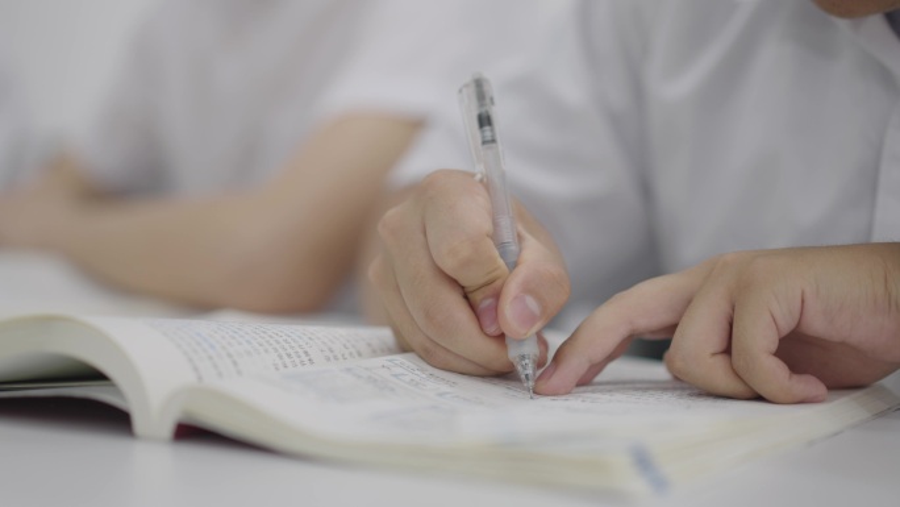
What size is the pen at (x=499, y=203) along its longest edge?
roughly 140 mm
Tell me the distance from the camera to the pen at (x=499, y=203).
roughly 568 mm
